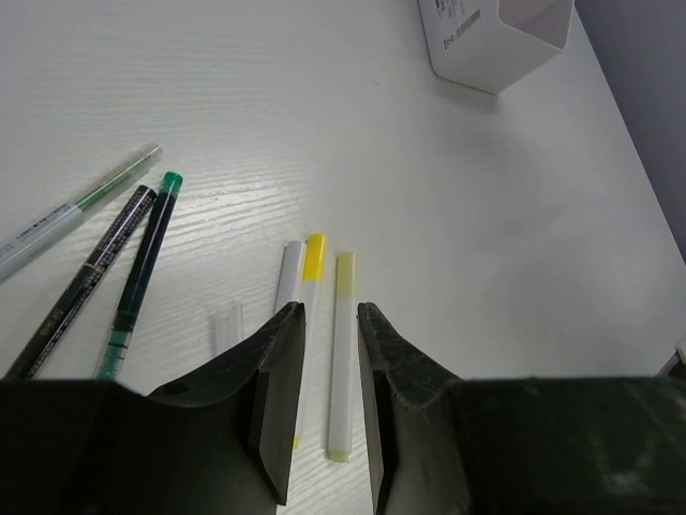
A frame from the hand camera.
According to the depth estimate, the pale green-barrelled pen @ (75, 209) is 193 mm from the camera.
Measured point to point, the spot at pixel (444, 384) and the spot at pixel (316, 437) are 177 mm apart.
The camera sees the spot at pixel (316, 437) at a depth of 232 mm.
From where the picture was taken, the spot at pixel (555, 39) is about 360 mm away.
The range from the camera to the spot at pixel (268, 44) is 283 mm.
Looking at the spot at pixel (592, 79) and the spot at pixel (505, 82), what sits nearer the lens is the spot at pixel (505, 82).
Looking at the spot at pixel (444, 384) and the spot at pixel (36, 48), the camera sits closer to the spot at pixel (444, 384).
